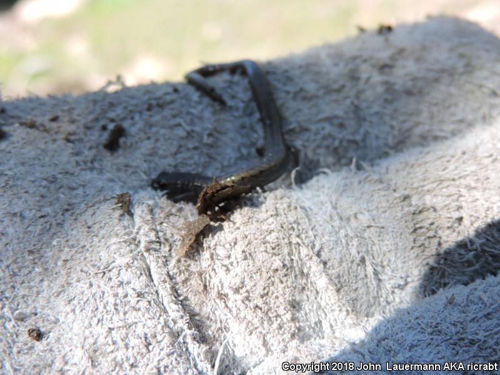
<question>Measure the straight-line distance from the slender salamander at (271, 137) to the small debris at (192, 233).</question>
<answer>Measured point to point, the slender salamander at (271, 137) and the small debris at (192, 233) are 0.038 m apart.</answer>
